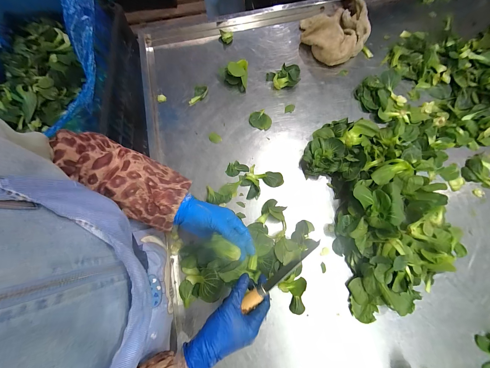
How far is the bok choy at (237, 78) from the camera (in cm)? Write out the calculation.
Opposite edges: (242, 59), (242, 92)
Actual span ≈ 8.8 cm
Span in the image = 92 - 59 = 33 px
Focal length ≈ 220 px
Distance = focal length × actual span / span in the image = 220 × 8.8 / 33 = 58.7 cm
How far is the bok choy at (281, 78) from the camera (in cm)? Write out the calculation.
Opposite edges: (266, 76), (300, 76)
Actual span ≈ 9.0 cm
Span in the image = 300 - 266 = 34 px
Distance = focal length × actual span / span in the image = 220 × 9.0 / 34 = 58.2 cm
